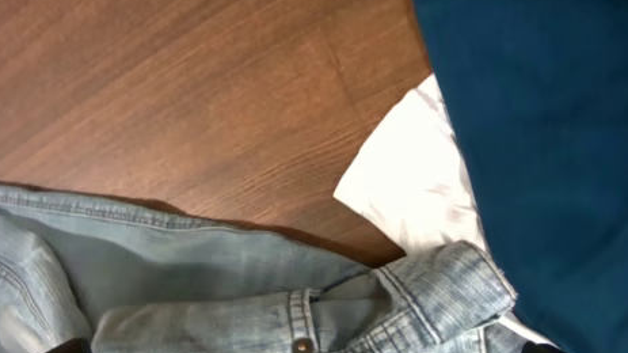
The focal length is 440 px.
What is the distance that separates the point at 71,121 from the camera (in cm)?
34.3

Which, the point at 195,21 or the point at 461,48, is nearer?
the point at 461,48

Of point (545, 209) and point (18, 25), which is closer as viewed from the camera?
point (545, 209)

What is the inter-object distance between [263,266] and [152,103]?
144mm

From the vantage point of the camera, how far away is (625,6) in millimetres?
236

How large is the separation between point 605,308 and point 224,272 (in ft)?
0.766

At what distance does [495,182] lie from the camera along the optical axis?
0.829 feet

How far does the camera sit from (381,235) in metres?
0.278

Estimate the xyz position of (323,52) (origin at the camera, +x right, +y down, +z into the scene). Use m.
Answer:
(0.006, -0.080, 0.290)

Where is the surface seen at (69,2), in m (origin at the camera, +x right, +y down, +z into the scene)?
(-0.188, -0.134, 0.344)

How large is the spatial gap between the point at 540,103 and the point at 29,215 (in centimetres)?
38.0

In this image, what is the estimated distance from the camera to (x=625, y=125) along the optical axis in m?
0.234

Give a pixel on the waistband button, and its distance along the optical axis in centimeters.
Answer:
[303,346], 24.0 centimeters

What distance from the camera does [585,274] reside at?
238 mm

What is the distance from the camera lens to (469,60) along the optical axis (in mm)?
258

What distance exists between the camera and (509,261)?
0.249m

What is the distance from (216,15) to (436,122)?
0.550ft

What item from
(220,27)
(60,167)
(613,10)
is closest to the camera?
(613,10)
